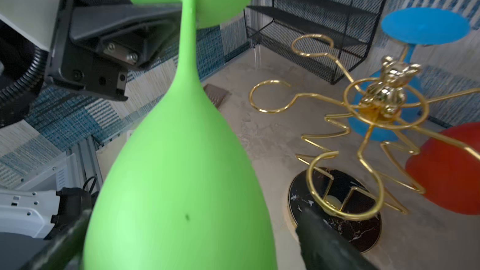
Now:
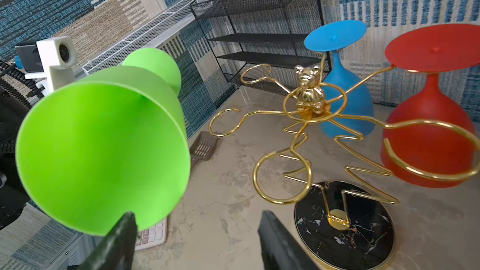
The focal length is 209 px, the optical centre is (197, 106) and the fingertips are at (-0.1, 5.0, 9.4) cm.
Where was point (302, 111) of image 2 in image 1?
[365, 107]
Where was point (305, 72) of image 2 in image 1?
[394, 67]
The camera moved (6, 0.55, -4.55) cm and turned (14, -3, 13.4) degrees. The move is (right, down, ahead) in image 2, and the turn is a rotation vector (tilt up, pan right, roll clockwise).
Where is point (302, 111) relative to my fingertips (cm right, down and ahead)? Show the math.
Match in image 1: (365, 107)
Lens distortion: small
Corrected for the turn = (365, 107) rotated by (-14, 3, -13.4) degrees = (387, 117)
Disparity in x = 387 - 302 = 85 px
Pixels from centre = 387 - 197 = 190 px
Depth = (focal length * move right - pixels from centre * move ahead) / disparity = (209 * 6 - 190 * (-4.55)) / 85 = (1254 - (-864.5)) / 85 = 2118.5 / 85 = 24.9 cm
Right of the camera = (x - centre x) * depth / focal length = (302 - 197) * 24.9 / 209 = 12.5 cm
Down from the camera = (y - centre y) * depth / focal length = (111 - 106) * 24.9 / 209 = 0.6 cm
From the fingertips = (right, down, depth) - fingertips = (12.5, 0.6, 24.9) - (-0.1, 5.0, 9.4) = (12.6, -4.4, 15.5) cm
Between the fingers? no
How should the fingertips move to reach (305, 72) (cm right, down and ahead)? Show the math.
Match in image 1: (394, 67)
Lens distortion: small
Corrected for the turn = (394, 67) rotated by (-14, 3, -13.4) degrees = (398, 71)
Disparity in x = 398 - 305 = 93 px
Pixels from centre = 398 - 197 = 201 px
Depth = (focal length * move right - pixels from centre * move ahead) / disparity = (209 * 6 - 201 * (-4.55)) / 93 = (1254 - (-914.55)) / 93 = 2168.55 / 93 = 23.3 cm
Right of the camera: about 12.1 cm
Down from the camera: about -3.6 cm
From the fingertips = (right, down, depth) - fingertips = (12.1, -3.6, 23.3) - (-0.1, 5.0, 9.4) = (12.2, -8.6, 13.9) cm
Between the fingers? no
